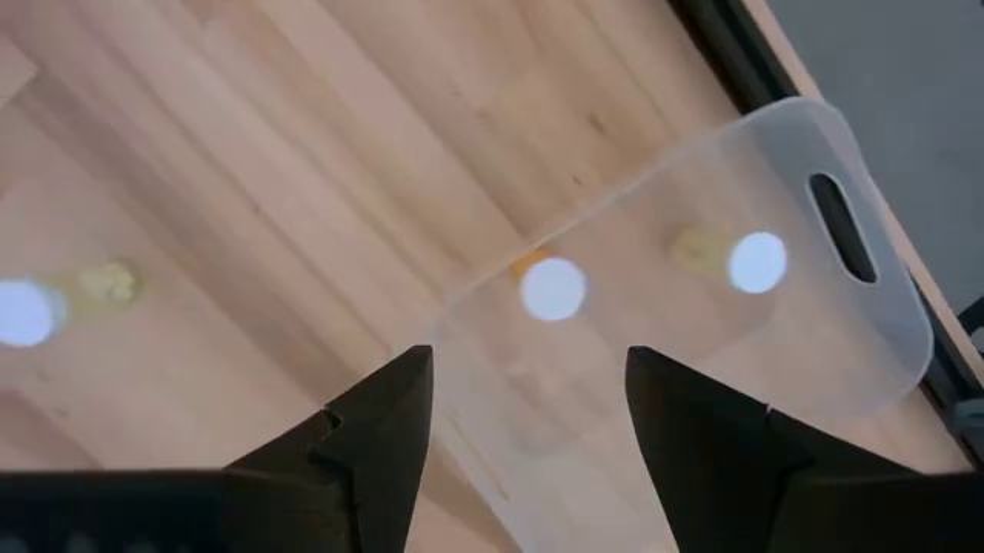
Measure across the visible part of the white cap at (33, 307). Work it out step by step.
Real size ≈ 2.6 cm
Edges: (33, 281), (33, 346)
Apparent size = 346 - 281 = 65 px
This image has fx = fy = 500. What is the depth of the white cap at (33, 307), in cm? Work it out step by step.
Depth = focal length · real size / apparent size = 500 · 2.6 / 65 = 20.0 cm
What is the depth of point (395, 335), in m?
0.27
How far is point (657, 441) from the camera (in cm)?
9.0
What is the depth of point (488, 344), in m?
0.28
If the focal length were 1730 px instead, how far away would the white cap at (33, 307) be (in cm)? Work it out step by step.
Depth = focal length · real size / apparent size = 1730 · 2.6 / 65 = 69.2 cm
